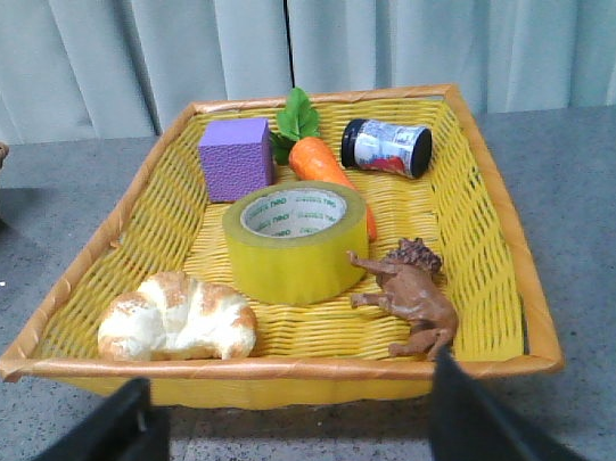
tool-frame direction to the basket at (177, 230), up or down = down
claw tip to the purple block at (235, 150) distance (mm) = 421
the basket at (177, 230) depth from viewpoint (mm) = 497
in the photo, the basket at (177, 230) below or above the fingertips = above
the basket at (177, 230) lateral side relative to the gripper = left
